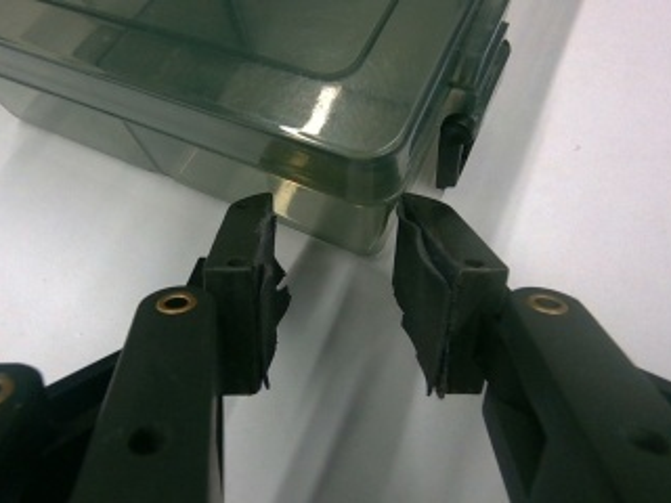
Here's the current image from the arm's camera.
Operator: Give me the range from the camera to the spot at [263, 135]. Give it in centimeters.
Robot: roughly 7.6 cm
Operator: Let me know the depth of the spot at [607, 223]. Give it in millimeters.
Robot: roughly 113 mm
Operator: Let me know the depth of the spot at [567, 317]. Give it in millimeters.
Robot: roughly 68 mm
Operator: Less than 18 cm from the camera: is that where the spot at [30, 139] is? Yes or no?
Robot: yes
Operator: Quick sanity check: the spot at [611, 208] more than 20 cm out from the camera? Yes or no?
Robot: no
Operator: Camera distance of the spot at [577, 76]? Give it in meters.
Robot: roughly 0.131 m
